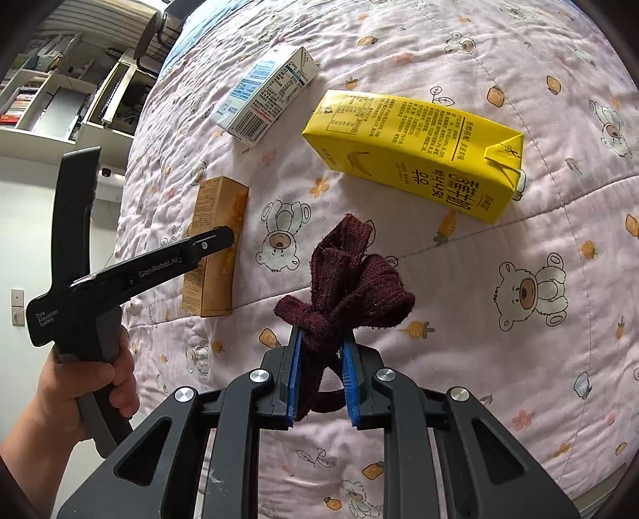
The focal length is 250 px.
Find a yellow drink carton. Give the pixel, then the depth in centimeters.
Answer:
(415, 151), 9.8 centimeters

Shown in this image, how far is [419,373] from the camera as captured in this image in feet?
0.451

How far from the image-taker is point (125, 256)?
358 millimetres

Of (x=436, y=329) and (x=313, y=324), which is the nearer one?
(x=313, y=324)

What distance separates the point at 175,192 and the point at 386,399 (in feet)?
1.085

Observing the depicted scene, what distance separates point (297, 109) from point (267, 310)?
184 millimetres

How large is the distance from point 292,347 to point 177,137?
0.389 meters

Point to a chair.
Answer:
(156, 28)

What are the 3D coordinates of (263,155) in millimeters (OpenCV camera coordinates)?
(-50, -104, 207)

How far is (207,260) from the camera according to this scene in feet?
0.619

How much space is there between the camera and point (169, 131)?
0.329 m

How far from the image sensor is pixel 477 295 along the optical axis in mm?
125

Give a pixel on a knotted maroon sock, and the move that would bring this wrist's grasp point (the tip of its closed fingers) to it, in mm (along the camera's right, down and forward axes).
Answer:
(352, 279), offset (13, -32, -28)

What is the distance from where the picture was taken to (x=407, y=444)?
0.151ft

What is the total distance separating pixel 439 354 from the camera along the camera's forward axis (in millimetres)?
133

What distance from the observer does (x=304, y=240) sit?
0.180 m

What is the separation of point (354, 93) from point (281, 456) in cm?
30.1

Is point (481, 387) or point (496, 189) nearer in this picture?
point (496, 189)

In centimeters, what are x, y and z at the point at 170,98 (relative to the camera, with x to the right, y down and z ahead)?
(-32.3, -37.2, 36.7)

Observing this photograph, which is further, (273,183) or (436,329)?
(273,183)
